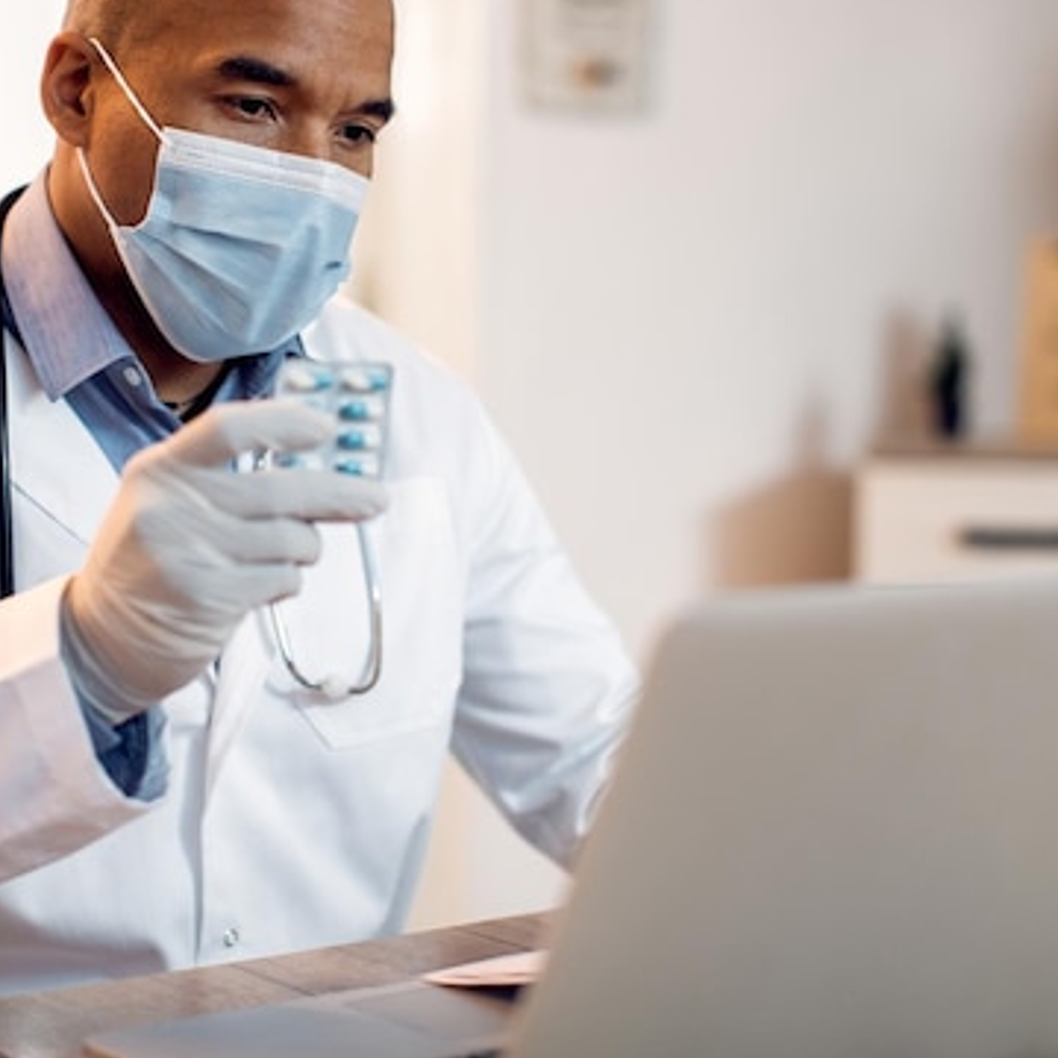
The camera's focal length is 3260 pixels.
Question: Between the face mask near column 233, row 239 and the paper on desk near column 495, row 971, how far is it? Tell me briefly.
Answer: approx 71 cm

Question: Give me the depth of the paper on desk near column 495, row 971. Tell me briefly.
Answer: Depth: 208 cm.

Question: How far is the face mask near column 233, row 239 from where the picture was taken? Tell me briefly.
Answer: 256 cm from the camera.

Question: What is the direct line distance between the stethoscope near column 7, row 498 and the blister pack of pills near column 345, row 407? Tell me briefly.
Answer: Estimated: 52 cm.

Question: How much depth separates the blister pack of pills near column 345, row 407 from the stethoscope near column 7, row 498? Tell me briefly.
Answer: 44 cm behind.

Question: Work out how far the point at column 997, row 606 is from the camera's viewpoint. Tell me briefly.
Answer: Close to 177 cm.

